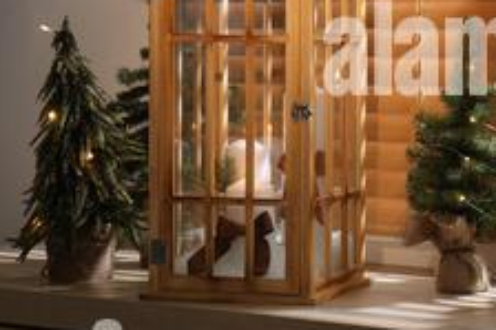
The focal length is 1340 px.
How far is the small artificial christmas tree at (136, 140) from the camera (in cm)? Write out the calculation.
Endpoints: (140, 48), (137, 212)
Real span ≈ 28.3 cm
Apparent span = √((140 − 137)² + (212 − 48)²) = 164 px
Depth = focal length × real span ÷ apparent span = 1340 × 28.3 ÷ 164 = 231.2 cm
